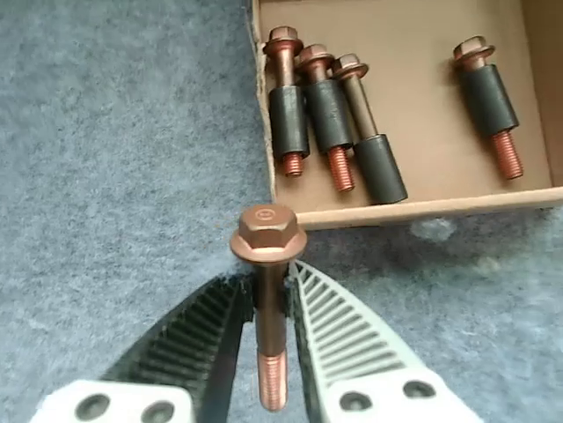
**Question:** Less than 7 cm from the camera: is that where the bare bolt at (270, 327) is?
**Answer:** Nope

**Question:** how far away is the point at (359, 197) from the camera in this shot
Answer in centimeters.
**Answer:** 20.6 cm

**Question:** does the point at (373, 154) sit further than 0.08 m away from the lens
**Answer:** Yep

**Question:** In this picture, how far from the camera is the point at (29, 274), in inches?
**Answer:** 7.8 in

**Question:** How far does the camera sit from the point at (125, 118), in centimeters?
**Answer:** 21.1 cm

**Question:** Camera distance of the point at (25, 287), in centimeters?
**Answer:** 19.6 cm

